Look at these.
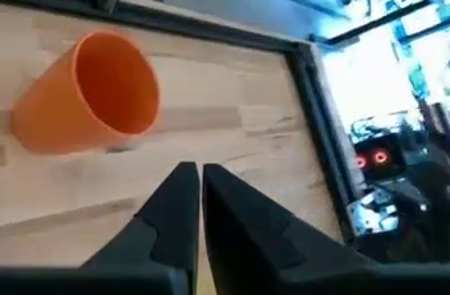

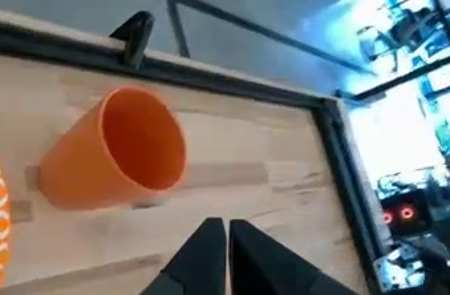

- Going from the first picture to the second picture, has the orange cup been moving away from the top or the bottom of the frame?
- the top
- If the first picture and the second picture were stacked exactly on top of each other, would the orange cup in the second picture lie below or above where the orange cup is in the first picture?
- below
